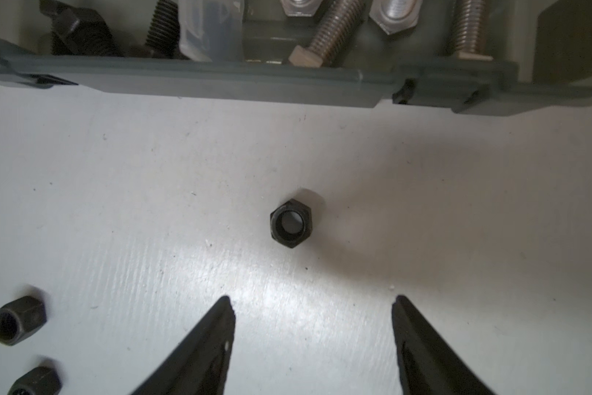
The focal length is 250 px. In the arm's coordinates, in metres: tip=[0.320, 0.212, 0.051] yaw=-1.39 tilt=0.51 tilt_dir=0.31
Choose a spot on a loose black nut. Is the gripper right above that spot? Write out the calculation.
Loose black nut: at (290, 226)
Where the gripper would land: (315, 275)
Offset right in the image ≈ -0.013 m
Offset up in the image ≈ 0.026 m
Image right, in the arm's axes = (cos(yaw), sin(yaw)) = (cos(-1.39), sin(-1.39)) = (0.180, -0.984)
Image up, in the arm's axes = (-sin(yaw), cos(yaw)) = (0.984, 0.180)
Move = offset right × image right + offset up × image up = -0.013 × (0.180, -0.984) + 0.026 × (0.984, 0.180) = (0.023, 0.017) m
Target = tip + move = (0.320, 0.212) + (0.023, 0.017) = (0.343, 0.229) m
Length of the move = √(0.023² + 0.017²) = 0.029 m
Lined up (within 0.02 m)? 0.029 ≥ 0.02, so no
